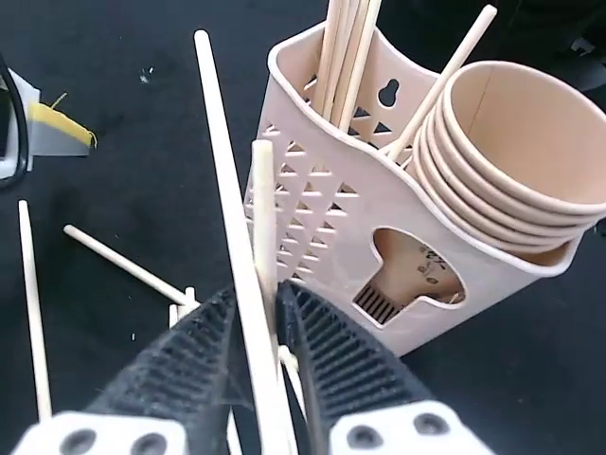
Which is nearest the camera out of the spot at 530,367 and the spot at 151,356?
The spot at 151,356.
From where this photo was taken, how far away is the spot at 36,195?
Estimated at 28.3 cm.
what depth is the spot at 247,63 at
I'd say 39.4 cm.
Compared with the spot at 58,251, is the spot at 393,388 closer to the camera?
Yes
Please report the distance between the lens and the spot at 25,47.
Close to 34.2 cm.
For the log: distance between the spot at 247,63 and the spot at 393,388?
Around 36.0 cm.
What's the as-the-crow-flies distance from the spot at 58,251 to the spot at 530,367?
Estimated: 33.0 cm.
